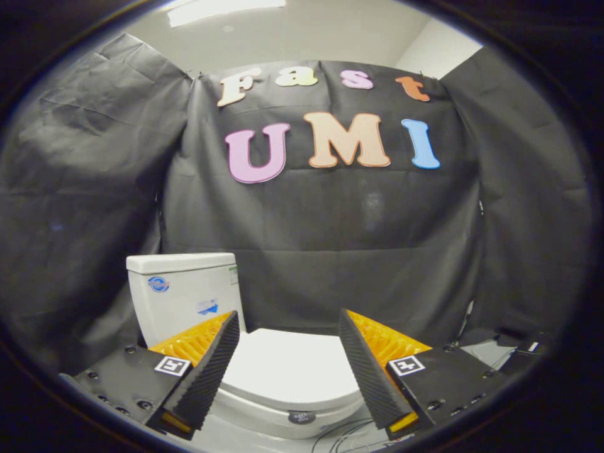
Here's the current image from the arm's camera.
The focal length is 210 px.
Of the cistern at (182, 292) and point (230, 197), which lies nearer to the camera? The cistern at (182, 292).
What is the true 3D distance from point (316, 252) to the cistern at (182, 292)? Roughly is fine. 503 mm.
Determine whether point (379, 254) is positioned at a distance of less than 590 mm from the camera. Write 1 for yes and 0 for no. 0
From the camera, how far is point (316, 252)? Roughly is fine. 774 mm.
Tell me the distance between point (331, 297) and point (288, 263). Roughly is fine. 225 mm.
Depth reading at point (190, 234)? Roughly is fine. 788 mm.
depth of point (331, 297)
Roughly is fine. 744 mm.
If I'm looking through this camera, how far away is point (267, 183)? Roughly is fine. 810 mm.
